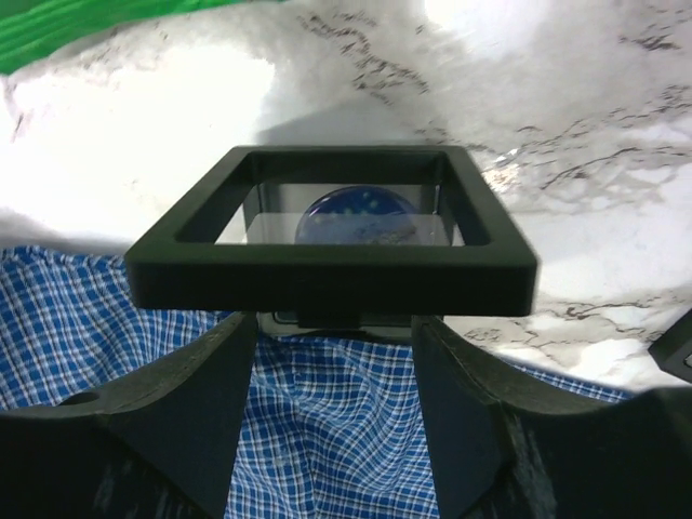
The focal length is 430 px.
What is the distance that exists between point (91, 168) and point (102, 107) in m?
0.022

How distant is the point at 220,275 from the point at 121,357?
12.2 cm

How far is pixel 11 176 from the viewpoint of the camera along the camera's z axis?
0.148 metres

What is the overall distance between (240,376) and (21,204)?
107 mm

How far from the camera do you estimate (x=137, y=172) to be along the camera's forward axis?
0.145 m

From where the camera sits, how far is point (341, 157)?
5.13 inches

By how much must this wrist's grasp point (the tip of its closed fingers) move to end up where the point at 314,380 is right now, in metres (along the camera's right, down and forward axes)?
(-0.009, 0.031, 0.033)

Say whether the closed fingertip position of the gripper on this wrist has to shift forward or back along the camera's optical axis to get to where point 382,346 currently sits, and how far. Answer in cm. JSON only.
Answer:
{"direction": "forward", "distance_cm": 2.6}

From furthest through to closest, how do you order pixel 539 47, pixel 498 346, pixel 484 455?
pixel 498 346
pixel 539 47
pixel 484 455

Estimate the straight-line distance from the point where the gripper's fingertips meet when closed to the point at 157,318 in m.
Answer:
0.074

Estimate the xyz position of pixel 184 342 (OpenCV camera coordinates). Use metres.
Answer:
(-0.068, 0.033, 0.175)

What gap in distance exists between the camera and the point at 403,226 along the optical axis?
13.4cm

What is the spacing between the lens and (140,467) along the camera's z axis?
0.066 meters

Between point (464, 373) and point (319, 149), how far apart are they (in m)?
0.079

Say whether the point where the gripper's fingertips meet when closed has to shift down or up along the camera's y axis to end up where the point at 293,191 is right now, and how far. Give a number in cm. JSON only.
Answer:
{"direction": "up", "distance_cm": 4.3}

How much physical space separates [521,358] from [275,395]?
4.18 inches

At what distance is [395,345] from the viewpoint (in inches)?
6.80

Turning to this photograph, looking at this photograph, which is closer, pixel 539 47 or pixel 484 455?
pixel 484 455

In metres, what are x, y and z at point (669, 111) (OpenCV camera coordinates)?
(0.097, -0.045, 0.127)

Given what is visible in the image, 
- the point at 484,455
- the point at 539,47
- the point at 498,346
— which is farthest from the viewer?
the point at 498,346

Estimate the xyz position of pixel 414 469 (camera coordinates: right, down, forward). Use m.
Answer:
(0.033, 0.103, 0.209)

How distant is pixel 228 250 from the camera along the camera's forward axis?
82 mm

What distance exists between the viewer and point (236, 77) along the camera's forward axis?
0.129 meters

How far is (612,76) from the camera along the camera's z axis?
4.86 inches

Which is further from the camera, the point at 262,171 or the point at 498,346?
the point at 498,346
